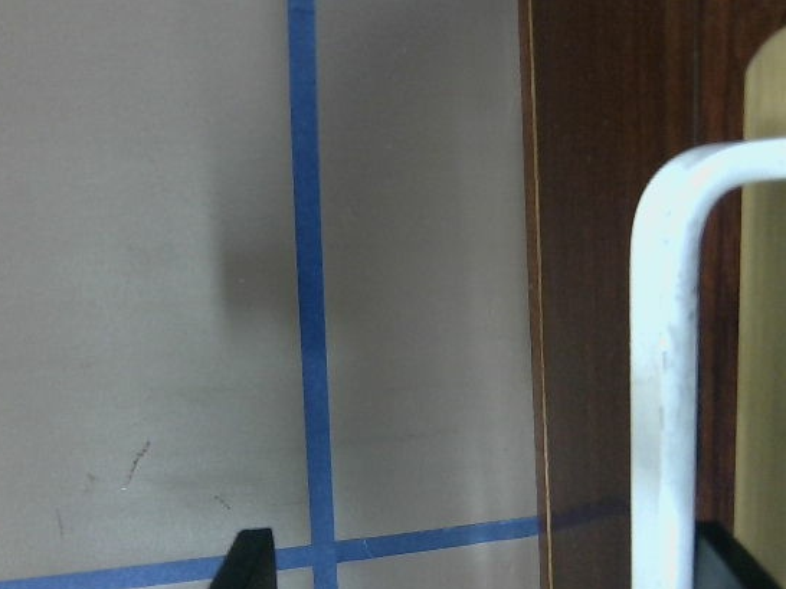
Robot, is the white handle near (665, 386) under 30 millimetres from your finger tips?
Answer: no
